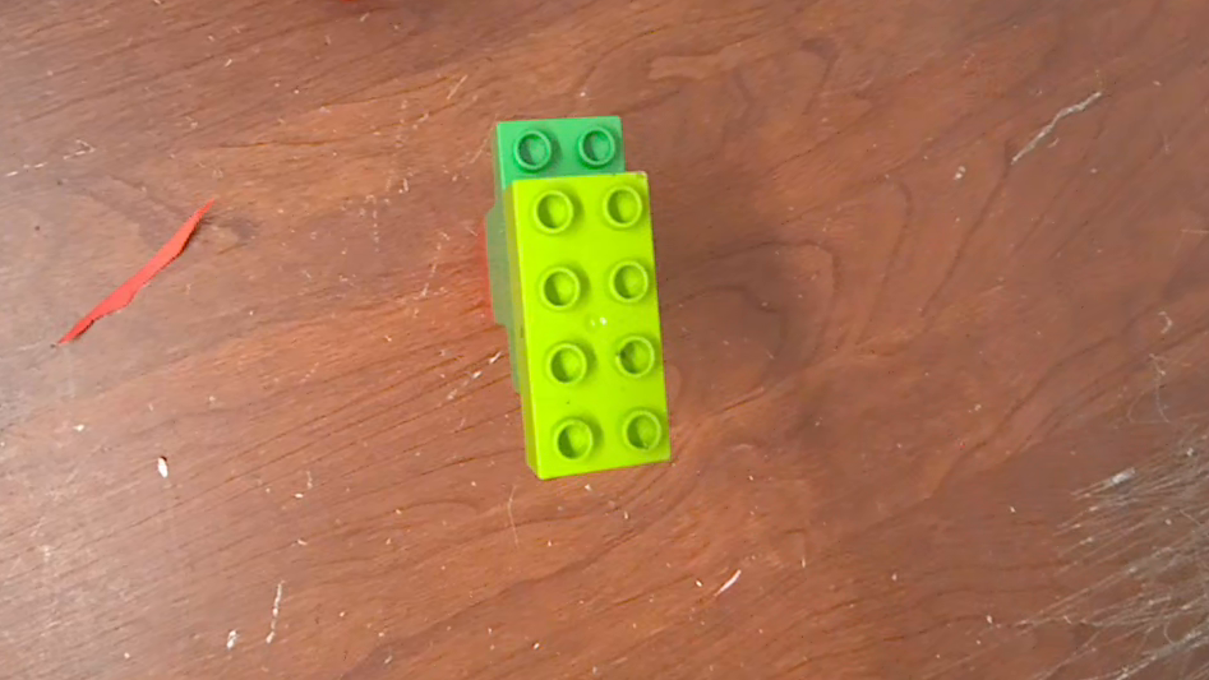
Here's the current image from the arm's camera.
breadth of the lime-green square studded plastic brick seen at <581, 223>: 3.4 centimeters.
